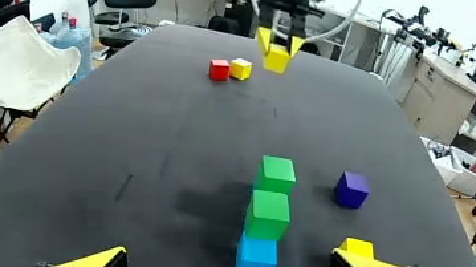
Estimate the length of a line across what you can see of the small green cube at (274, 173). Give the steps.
Real size ≈ 3.7 cm
Opposite edges: (257, 171), (295, 177)
Apparent size = sqrt((295 - 257)^2 + (177 - 171)^2) = 38 px
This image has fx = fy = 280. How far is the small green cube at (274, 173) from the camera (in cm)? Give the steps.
Depth = focal length * real size / apparent size = 280 * 3.7 / 38 = 27.3 cm
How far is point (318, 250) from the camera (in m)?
0.268
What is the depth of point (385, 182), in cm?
37.2
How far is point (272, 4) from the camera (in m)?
0.383
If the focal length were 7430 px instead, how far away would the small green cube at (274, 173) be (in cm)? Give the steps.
Depth = focal length * real size / apparent size = 7430 * 3.7 / 38 = 723.4 cm
